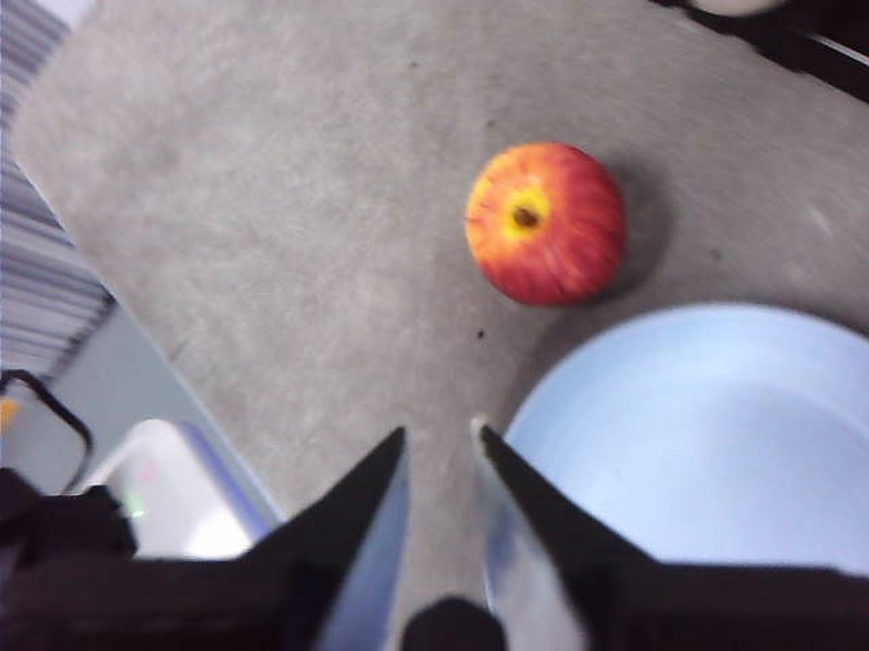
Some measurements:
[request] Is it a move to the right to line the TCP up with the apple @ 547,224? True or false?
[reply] true
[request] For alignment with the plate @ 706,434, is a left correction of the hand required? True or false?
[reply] false
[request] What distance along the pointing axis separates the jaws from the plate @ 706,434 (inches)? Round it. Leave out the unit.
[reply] 5
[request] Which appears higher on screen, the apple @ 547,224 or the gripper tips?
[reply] the apple @ 547,224
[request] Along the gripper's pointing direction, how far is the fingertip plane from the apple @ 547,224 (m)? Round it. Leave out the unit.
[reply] 0.14
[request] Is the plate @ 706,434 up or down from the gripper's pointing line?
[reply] down
